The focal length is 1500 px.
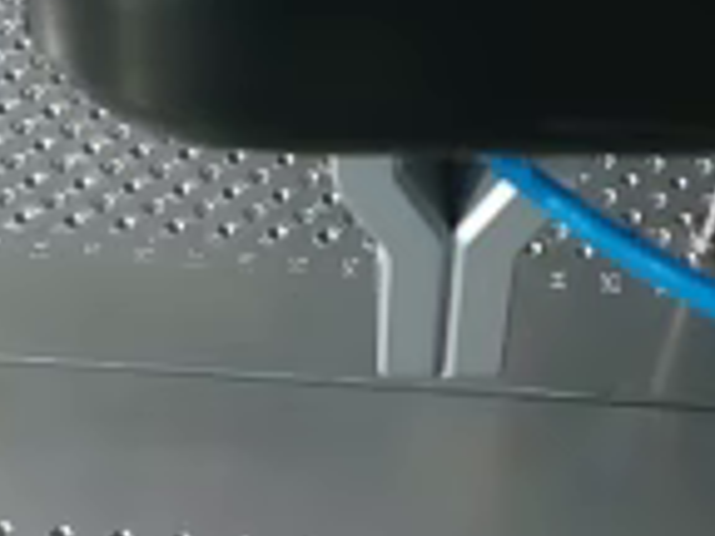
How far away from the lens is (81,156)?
0.61 meters

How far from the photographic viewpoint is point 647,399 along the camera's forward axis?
542 mm

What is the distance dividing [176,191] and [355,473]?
0.491 ft

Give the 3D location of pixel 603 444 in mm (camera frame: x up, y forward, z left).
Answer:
(-62, 528, -86)

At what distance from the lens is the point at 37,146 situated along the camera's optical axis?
0.61 m

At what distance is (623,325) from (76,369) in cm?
20.2

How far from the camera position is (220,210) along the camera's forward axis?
1.948 feet

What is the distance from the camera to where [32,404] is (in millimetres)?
530

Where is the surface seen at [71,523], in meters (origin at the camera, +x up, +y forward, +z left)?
(-0.085, 0.500, 0.095)

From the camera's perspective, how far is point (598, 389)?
0.54 m

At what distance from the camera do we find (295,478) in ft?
1.69

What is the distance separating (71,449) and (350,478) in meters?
0.10

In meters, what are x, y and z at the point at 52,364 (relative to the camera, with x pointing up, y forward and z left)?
(-0.035, 0.541, 0.110)

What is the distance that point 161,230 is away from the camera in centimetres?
58.6

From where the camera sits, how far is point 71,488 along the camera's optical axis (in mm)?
509

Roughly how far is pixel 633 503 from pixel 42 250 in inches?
9.44
